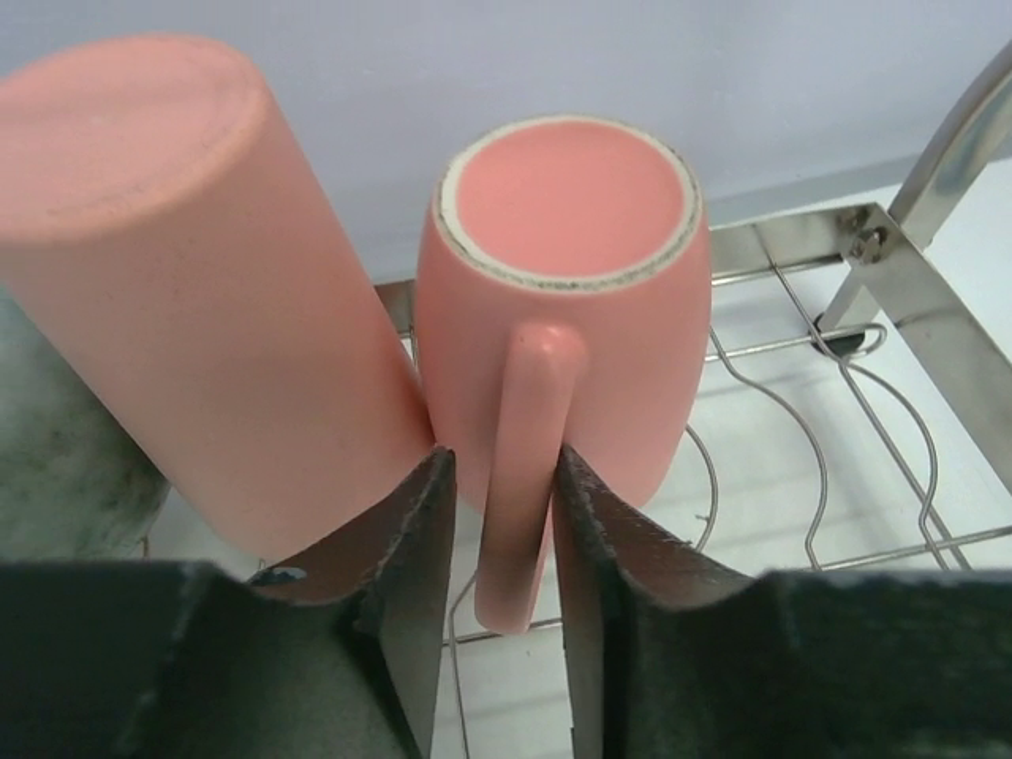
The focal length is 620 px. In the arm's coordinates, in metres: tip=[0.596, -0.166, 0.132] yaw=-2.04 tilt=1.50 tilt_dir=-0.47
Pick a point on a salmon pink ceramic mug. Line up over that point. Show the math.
Salmon pink ceramic mug: pixel (563, 293)
Spot straight below the gripper: (507, 460)
Gap right in the image ≈ 0.012 m
Gap up in the image ≈ 0.013 m
Image right, in the arm's axes = (cos(yaw), sin(yaw)) = (cos(-2.04), sin(-2.04)) = (-0.452, -0.892)
Image up, in the arm's axes = (-sin(yaw), cos(yaw)) = (0.892, -0.452)
Move = gap right * image right + gap up * image up = 0.012 * (-0.452, -0.892) + 0.013 * (0.892, -0.452) = (0.006, -0.017) m
Target = tip + move = (0.596, -0.166) + (0.006, -0.017) = (0.602, -0.183) m
Distance to move = sqrt(0.006^2 + (-0.017)^2) = 0.018 m
Lined up before moving (within 0.02 m)? 0.018 < 0.02, so yes
